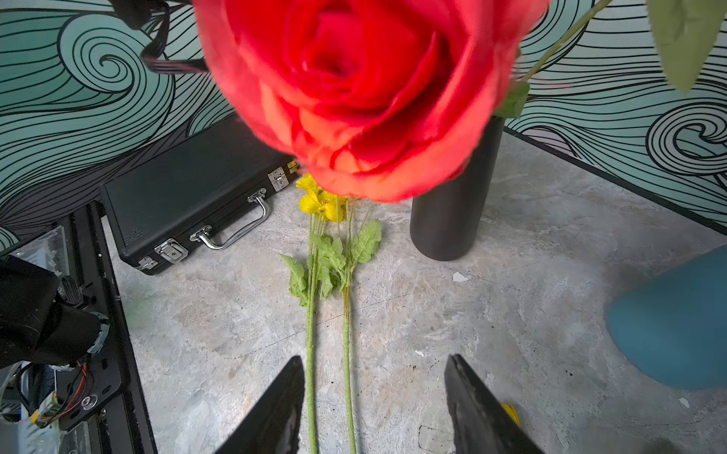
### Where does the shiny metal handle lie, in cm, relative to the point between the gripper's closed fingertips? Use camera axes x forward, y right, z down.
[35.9, -19.9, -9.6]

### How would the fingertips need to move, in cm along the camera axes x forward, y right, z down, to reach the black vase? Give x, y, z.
[20.9, 9.3, -6.7]

